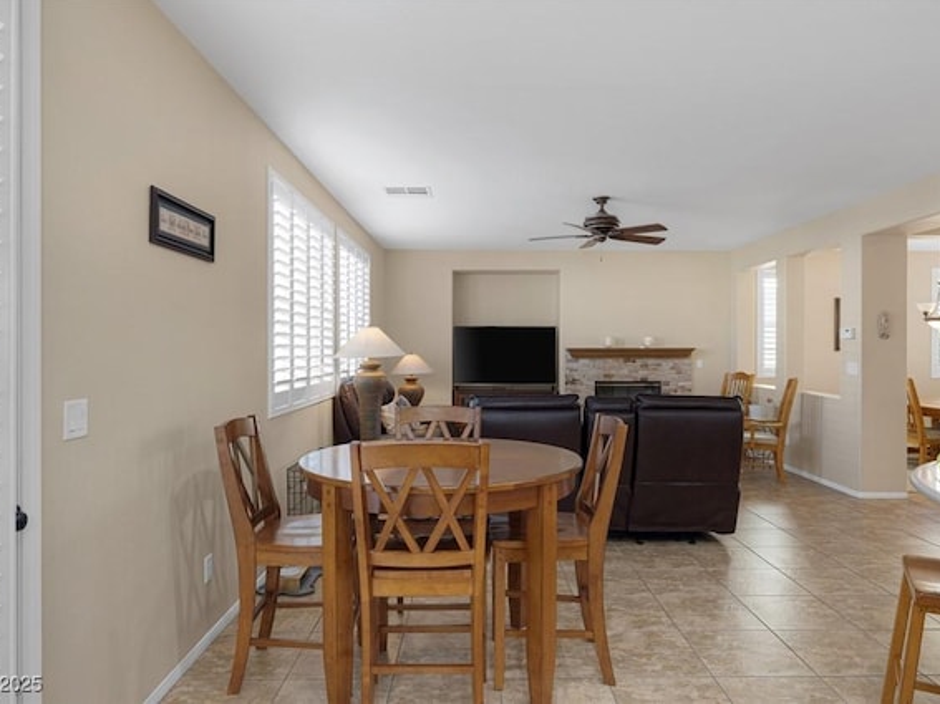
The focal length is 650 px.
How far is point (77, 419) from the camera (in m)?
1.998
